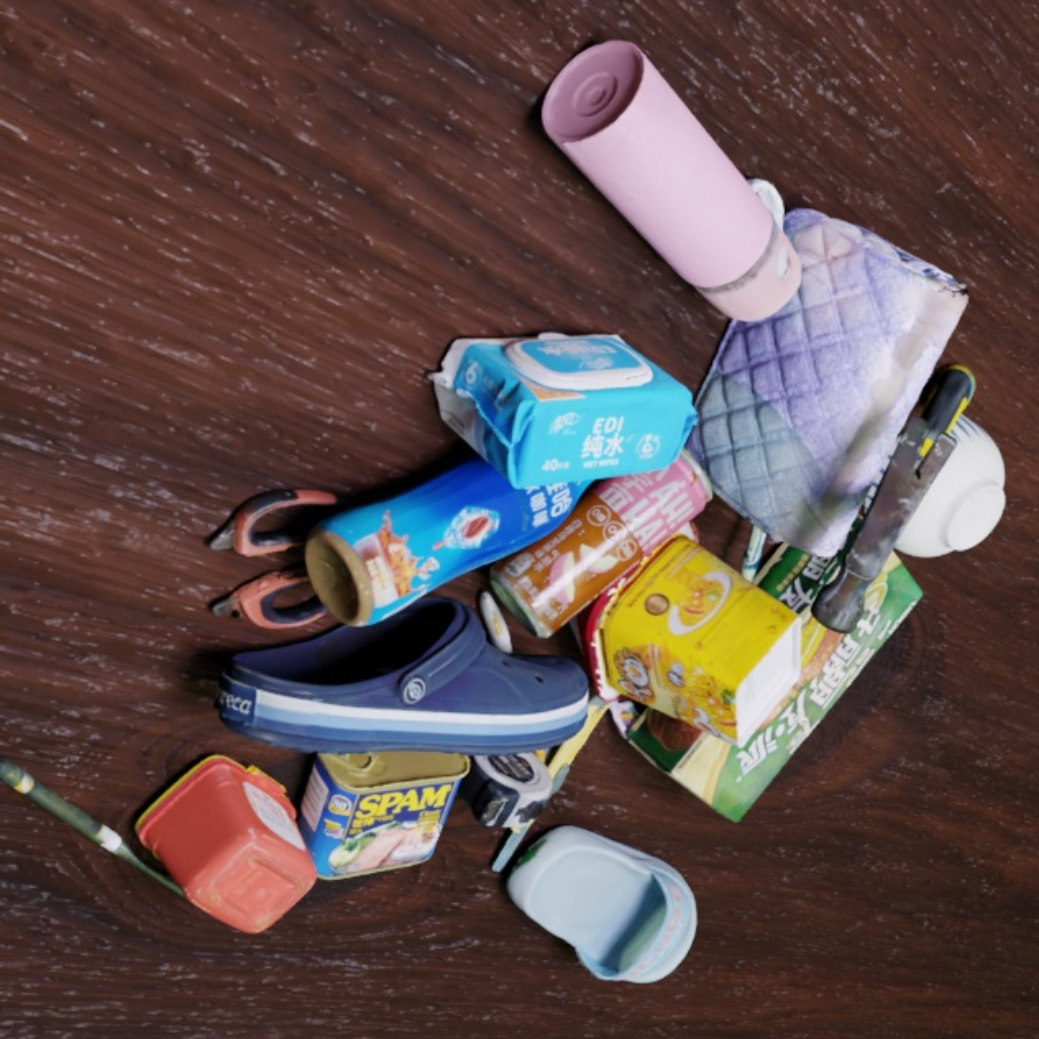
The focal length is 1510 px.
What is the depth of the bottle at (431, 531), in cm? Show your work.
Edge pixels: (328, 612), (591, 480)
Physical size ≈ 17.4 cm
Size in the image = √((591 − 328)² + (612 − 480)²) = 294 px
Depth = focal length × physical size / size in the image = 1510 × 17.4 / 294 = 89.4 cm
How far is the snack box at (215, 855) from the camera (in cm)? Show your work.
Edge pixels: (179, 776), (289, 910)
Physical size ≈ 10.7 cm
Size in the image = √((289 − 179)² + (910 − 776)²) = 173 px
Depth = focal length × physical size / size in the image = 1510 × 10.7 / 173 = 93.4 cm
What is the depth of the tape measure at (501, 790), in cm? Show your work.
Edge pixels: (459, 790), (553, 790)
Physical size ≈ 6.5 cm
Size in the image = 553 − 459 = 94 px
Depth = focal length × physical size / size in the image = 1510 × 6.5 / 94 = 104.4 cm
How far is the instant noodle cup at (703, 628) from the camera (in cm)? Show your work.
Edge pixels: (608, 592), (776, 712)
Physical size ≈ 13.9 cm
Size in the image = √((776 − 608)² + (712 − 592)²) = 206 px
Depth = focal length × physical size / size in the image = 1510 × 13.9 / 206 = 101.9 cm
